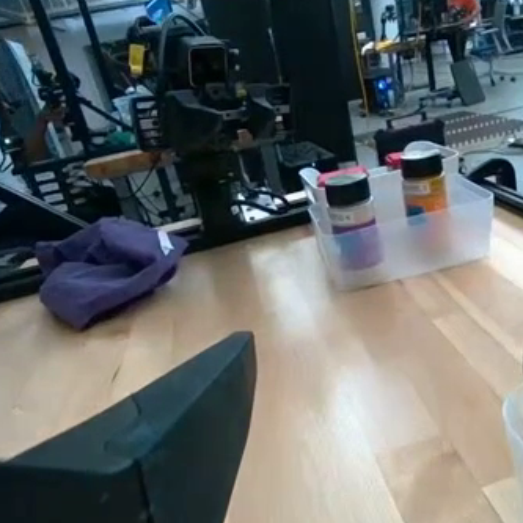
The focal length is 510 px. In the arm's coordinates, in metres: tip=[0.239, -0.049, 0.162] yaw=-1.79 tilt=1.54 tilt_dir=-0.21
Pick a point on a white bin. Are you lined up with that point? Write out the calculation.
White bin: at (434, 241)
Going straight down, the gripper lands: below the image
Offset right in the image ≈ 0.070 m
Offset up in the image ≈ 0.414 m
Image right, in the arm's axes = (cos(yaw), sin(yaw)) = (cos(-1.79), sin(-1.79)) = (-0.217, -0.976)
Image up, in the arm's axes = (-sin(yaw), cos(yaw)) = (0.976, -0.217)
Move = offset right × image right + offset up × image up = 0.070 × (-0.217, -0.976) + 0.414 × (0.976, -0.217) = (0.389, -0.158) m
Target = tip + move = (0.239, -0.049) + (0.389, -0.158) = (0.628, -0.207) m
Length of the move = √(0.389² + (-0.158)²) = 0.420 m
Lined up (within 0.02 m)? 0.420 ≥ 0.02, so no
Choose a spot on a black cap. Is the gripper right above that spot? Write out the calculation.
Black cap: at (346, 187)
Going straight down, the gripper lands: below the image
Offset right in the image ≈ -0.013 m
Offset up in the image ≈ 0.403 m
Image right, in the arm's axes = (cos(yaw), sin(yaw)) = (cos(-1.79), sin(-1.79)) = (-0.217, -0.976)
Image up, in the arm's axes = (-sin(yaw), cos(yaw)) = (0.976, -0.217)
Move = offset right × image right + offset up × image up = -0.013 × (-0.217, -0.976) + 0.403 × (0.976, -0.217) = (0.396, -0.075) m
Target = tip + move = (0.239, -0.049) + (0.396, -0.075) = (0.635, -0.124) m
Length of the move = √(0.396² + (-0.075)²) = 0.403 m
Lined up (within 0.02 m)? 0.403 ≥ 0.02, so no
